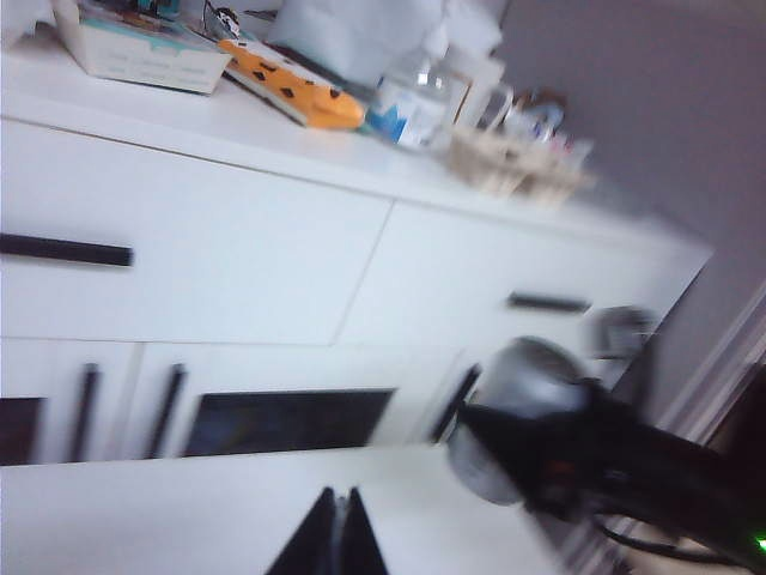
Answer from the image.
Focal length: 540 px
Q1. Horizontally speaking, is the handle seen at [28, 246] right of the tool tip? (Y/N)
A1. N.

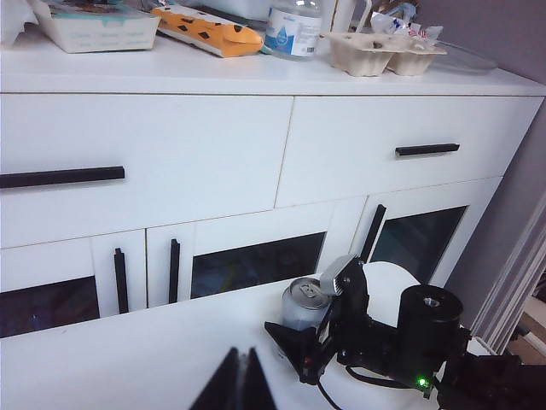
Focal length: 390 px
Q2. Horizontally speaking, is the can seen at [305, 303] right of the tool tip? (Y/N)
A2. Y.

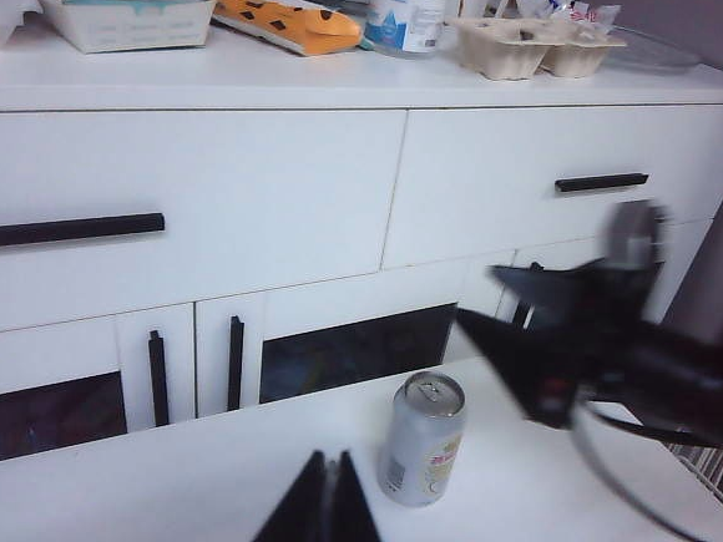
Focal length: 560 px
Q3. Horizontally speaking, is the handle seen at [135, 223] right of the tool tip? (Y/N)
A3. N.

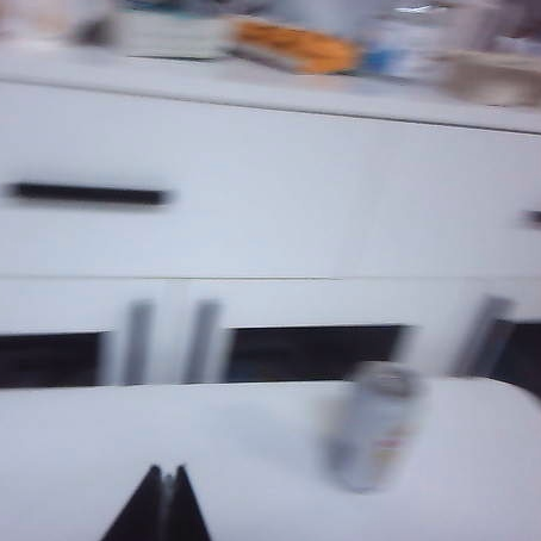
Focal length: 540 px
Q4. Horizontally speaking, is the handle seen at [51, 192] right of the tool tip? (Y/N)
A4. N.

